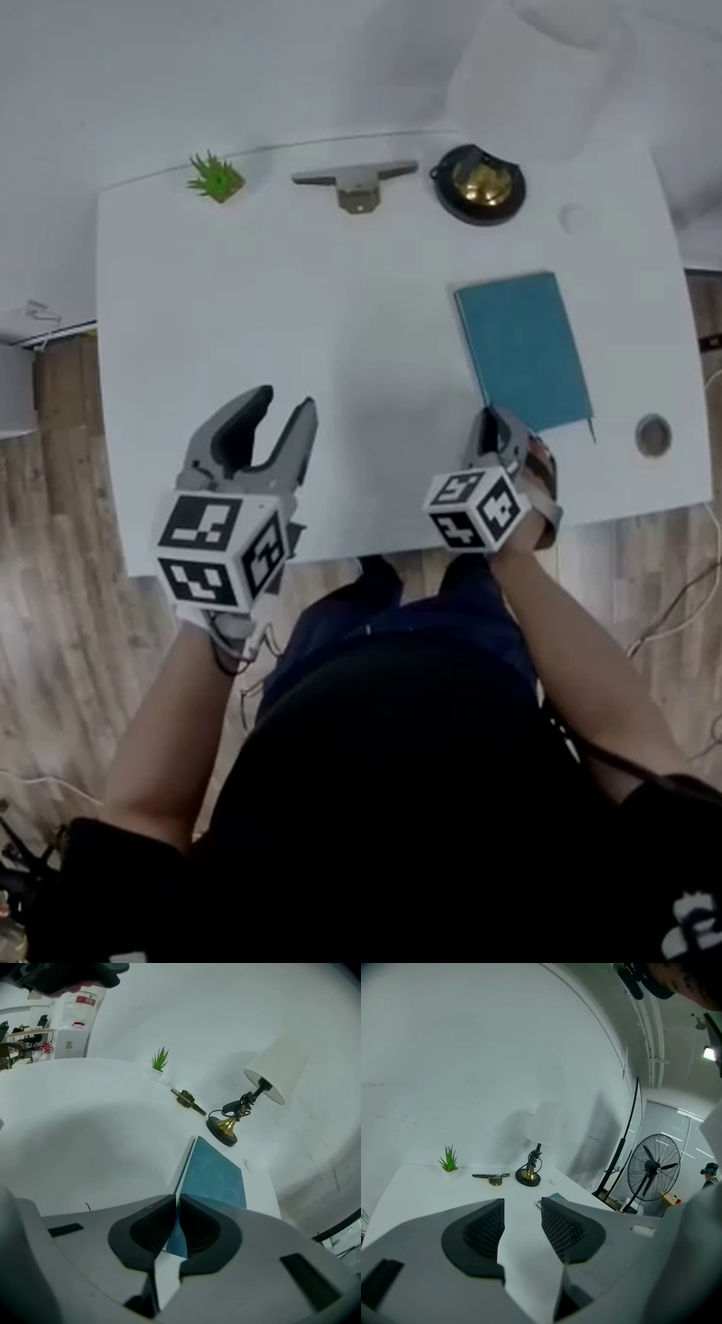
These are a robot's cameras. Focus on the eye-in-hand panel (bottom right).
Q: Say the depth of point (530, 1076).
[1] 210.9 centimetres
[2] 45.8 centimetres
[3] 452.7 centimetres
[4] 98.2 centimetres
A: [2] 45.8 centimetres
Q: I need to know which is nearer the camera, point (513, 1241) or point (464, 1124).
[1] point (513, 1241)
[2] point (464, 1124)
A: [1] point (513, 1241)
Q: Please estimate how far point (450, 1166) lies from point (441, 1124).
[1] 25.4 centimetres
[2] 10.8 centimetres
[3] 7.1 centimetres
[4] 16.6 centimetres
A: [4] 16.6 centimetres
Q: whats closer to the camera point (441, 1124) or point (488, 1076)
[1] point (441, 1124)
[2] point (488, 1076)
A: [1] point (441, 1124)
Q: which of point (450, 1166) and point (583, 1156) does the camera see from farther away
[1] point (450, 1166)
[2] point (583, 1156)
A: [2] point (583, 1156)
